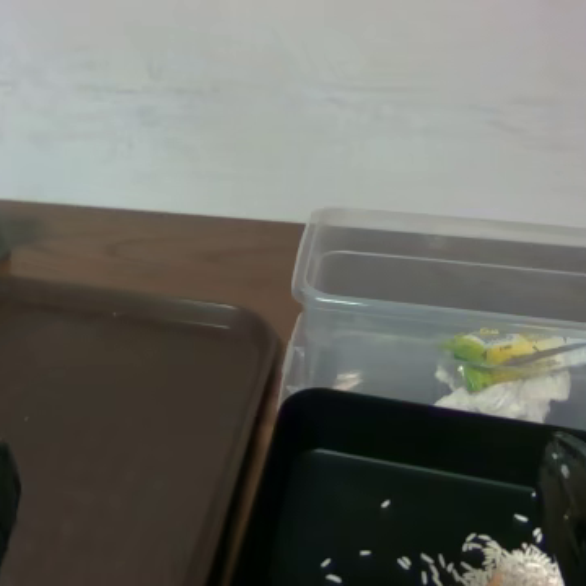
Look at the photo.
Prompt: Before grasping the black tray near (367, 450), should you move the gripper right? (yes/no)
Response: Yes.

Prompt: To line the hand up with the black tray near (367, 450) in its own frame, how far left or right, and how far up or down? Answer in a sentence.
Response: In the gripper's frame, pointing the fingers straight at the black tray near (367, 450) calls for a shift of 59 millimeters right and 146 millimeters down.

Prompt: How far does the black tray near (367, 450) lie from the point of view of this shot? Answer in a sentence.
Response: Relative to the camera, the black tray near (367, 450) sits at a depth of 315 millimeters.

